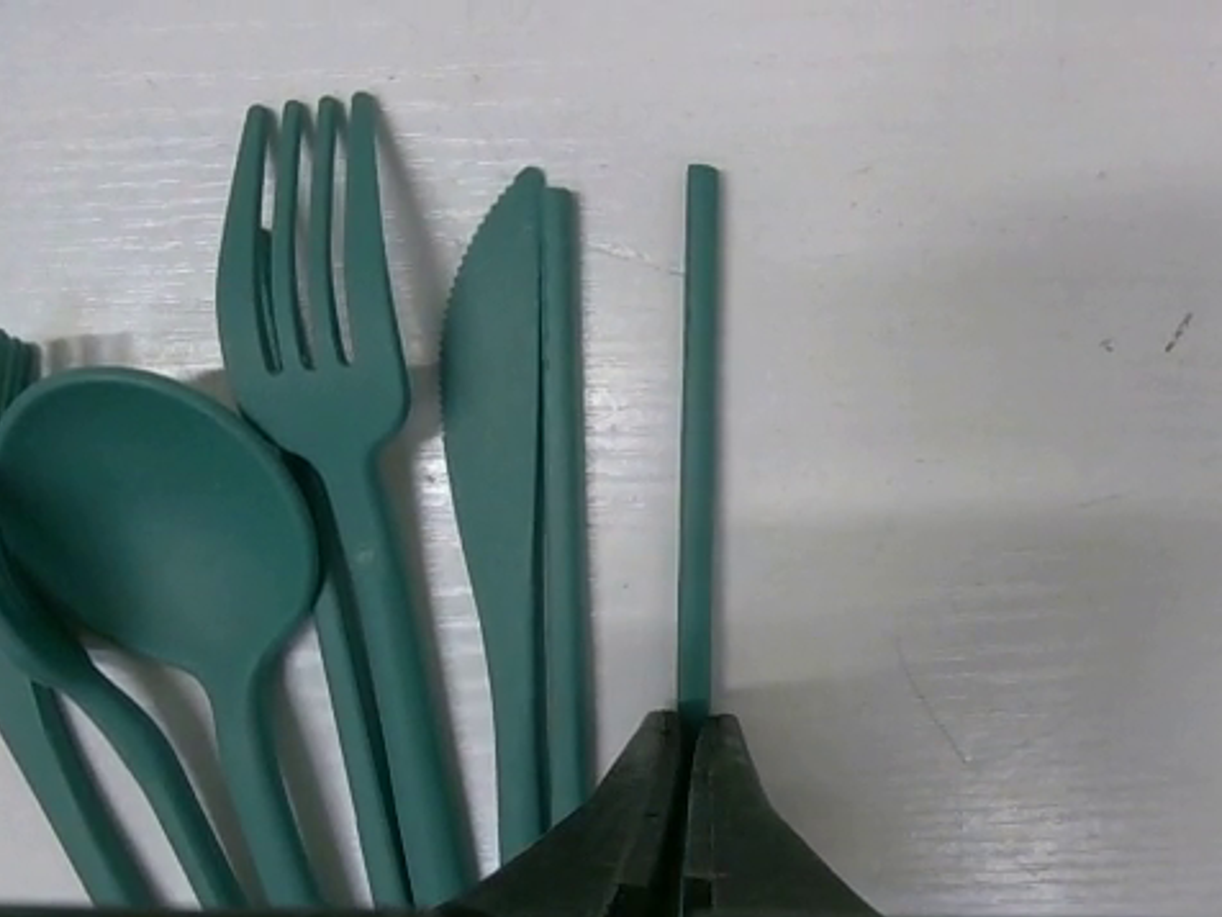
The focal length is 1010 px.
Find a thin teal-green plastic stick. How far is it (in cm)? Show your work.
Location: (694, 437)
Edges: (695, 712), (706, 165)
Size in the image = √((706 - 695)² + (712 - 165)²) = 547 px
True size ≈ 7.6 cm
Distance from the camera = focal length · true size / size in the image = 1010 · 7.6 / 547 = 14.0 cm
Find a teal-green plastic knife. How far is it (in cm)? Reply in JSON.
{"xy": [496, 437], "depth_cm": 14.1}
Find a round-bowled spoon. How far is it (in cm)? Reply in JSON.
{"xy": [145, 530], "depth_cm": 13.8}
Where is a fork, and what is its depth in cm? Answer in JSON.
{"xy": [324, 309], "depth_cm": 13.0}
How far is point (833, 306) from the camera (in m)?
0.14
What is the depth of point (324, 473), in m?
0.14
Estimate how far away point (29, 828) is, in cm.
15.7
